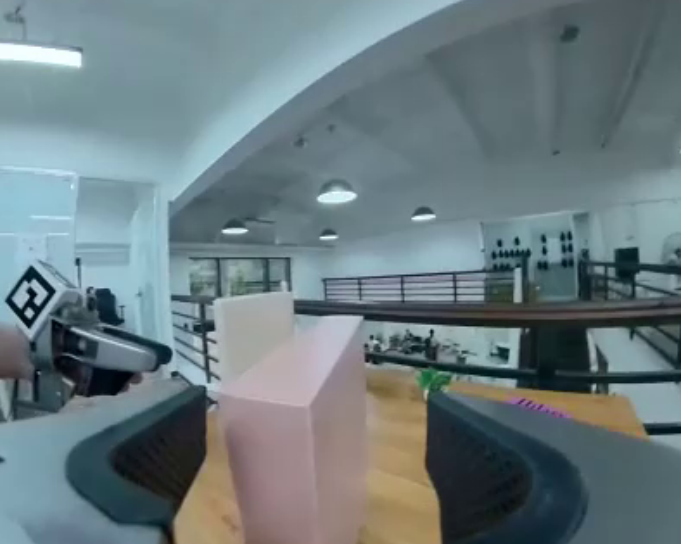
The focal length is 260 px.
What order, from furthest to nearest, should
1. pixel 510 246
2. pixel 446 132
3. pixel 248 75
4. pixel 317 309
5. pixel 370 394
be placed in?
pixel 510 246 → pixel 446 132 → pixel 248 75 → pixel 317 309 → pixel 370 394

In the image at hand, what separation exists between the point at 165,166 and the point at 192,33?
1539mm

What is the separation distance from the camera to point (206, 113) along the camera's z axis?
2125mm

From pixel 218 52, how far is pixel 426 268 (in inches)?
255.12

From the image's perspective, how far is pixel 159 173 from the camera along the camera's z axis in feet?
8.382

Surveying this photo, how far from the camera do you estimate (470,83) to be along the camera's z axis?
2930mm

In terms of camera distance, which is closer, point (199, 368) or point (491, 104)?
point (199, 368)

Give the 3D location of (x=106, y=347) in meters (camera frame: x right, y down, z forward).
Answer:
(-0.231, 0.079, 0.198)

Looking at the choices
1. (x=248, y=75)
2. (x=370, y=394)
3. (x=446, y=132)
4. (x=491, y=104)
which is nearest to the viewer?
(x=370, y=394)

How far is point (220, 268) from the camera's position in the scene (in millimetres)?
6683

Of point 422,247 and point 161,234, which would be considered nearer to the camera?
point 161,234

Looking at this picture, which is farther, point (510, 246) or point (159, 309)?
point (510, 246)

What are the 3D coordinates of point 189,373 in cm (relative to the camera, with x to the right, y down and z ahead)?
(-172.0, 119.7, 262.1)

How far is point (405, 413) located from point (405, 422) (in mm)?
38

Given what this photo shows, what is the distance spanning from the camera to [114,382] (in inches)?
9.33

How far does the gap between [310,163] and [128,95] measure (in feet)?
10.912

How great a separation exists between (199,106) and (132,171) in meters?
1.085

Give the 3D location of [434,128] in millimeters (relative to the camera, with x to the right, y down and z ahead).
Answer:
(1685, -2485, 4115)

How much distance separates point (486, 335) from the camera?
6.517 metres

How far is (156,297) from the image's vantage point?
2.548 meters

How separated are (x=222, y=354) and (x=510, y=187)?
666.0 cm

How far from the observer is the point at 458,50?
7.708 feet

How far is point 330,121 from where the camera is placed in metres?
3.640
